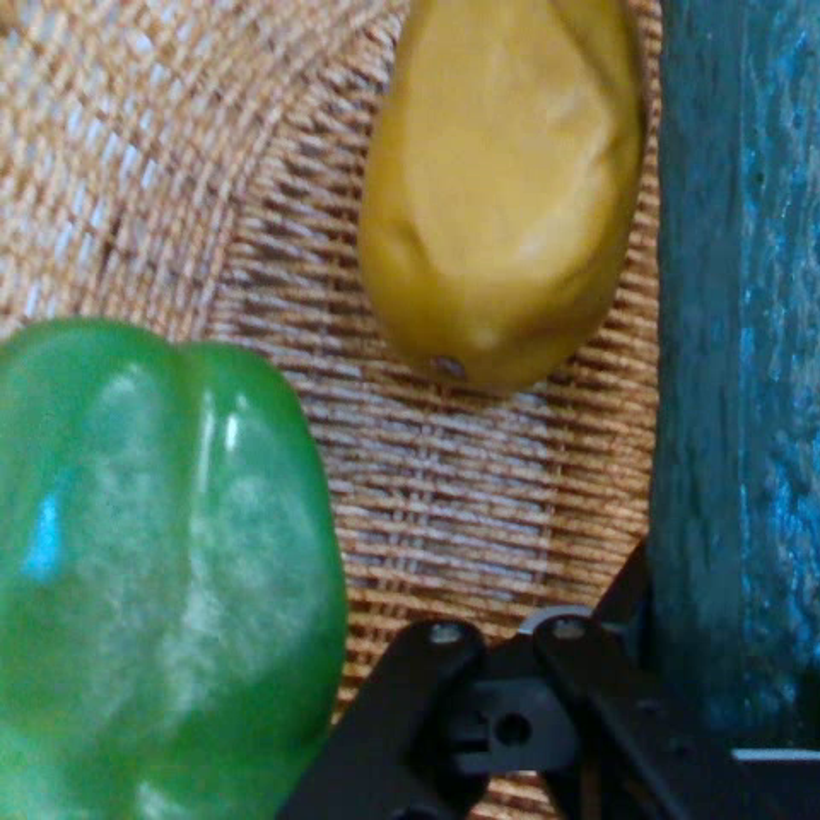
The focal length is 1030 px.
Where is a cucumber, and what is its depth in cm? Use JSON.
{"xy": [761, 361], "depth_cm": 14.9}
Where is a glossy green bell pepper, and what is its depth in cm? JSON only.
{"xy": [156, 564], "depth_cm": 15.6}
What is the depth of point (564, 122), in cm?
18.6
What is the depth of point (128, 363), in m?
0.167
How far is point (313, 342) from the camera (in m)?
0.235
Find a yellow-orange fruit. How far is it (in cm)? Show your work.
Position in the image: (497, 188)
Endpoints: (364, 175), (634, 205)
Span in pixels = √((634 − 364)² + (205 − 175)²) = 272 px
Real span ≈ 5.0 cm
Distance = focal length × real span / span in pixels = 1030 × 5.0 / 272 = 18.9 cm
